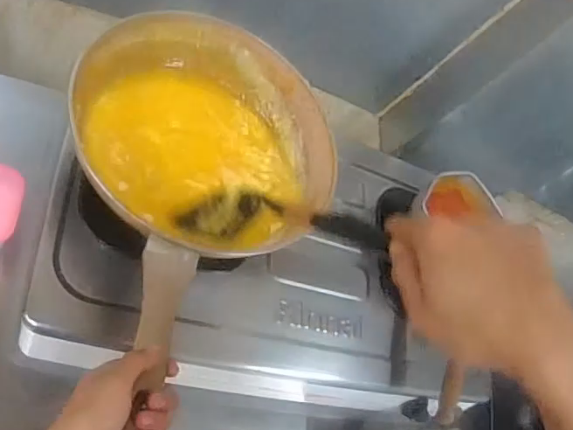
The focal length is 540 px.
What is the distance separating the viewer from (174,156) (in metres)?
0.58

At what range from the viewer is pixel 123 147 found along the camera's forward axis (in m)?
0.55

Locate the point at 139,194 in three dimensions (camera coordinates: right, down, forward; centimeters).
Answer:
(-14.9, -2.2, 53.3)

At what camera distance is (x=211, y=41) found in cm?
64.9

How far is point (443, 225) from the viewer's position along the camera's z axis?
0.28 m

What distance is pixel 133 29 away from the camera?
59.1 centimetres

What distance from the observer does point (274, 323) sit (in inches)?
25.58

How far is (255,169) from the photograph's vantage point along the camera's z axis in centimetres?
62.0

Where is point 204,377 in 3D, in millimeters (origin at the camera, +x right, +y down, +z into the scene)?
(-96, 198, 630)

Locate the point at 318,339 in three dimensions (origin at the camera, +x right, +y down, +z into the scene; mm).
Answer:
(43, 155, 666)

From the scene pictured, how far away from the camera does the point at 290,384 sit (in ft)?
2.17

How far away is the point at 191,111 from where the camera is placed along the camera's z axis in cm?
62.0
